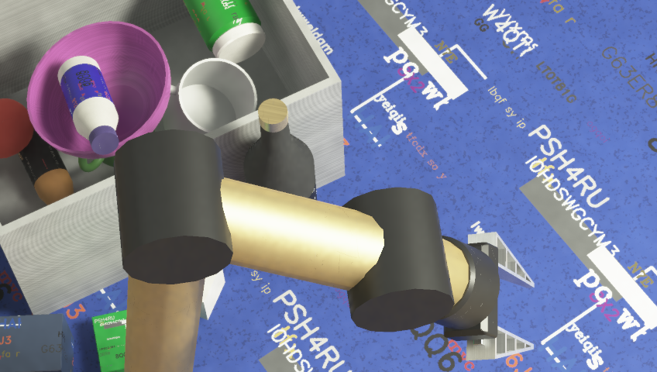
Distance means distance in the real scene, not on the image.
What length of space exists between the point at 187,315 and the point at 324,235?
163mm

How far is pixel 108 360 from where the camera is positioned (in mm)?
1895

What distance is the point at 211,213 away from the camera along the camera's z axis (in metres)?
1.254

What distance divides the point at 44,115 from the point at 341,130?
33.4 cm

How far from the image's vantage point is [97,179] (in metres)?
2.029

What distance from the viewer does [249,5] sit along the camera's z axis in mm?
1947

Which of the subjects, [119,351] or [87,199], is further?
[119,351]

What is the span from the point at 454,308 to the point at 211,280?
55.7 cm

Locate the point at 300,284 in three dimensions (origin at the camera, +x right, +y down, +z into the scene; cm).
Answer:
(-3.3, 11.3, 196.2)

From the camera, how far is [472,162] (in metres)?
2.028

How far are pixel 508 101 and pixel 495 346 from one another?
2.105 ft

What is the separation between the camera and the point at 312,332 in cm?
193.4

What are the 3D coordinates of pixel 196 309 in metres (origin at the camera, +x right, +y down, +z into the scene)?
(-0.110, 0.103, 1.411)

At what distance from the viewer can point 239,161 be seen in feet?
6.138

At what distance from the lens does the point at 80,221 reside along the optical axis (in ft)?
5.940

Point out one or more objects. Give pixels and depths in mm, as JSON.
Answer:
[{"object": "mug", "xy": [210, 97], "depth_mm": 2015}, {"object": "jar", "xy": [228, 27], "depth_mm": 1923}]

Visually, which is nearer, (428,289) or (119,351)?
(428,289)

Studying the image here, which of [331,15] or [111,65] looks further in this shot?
[331,15]
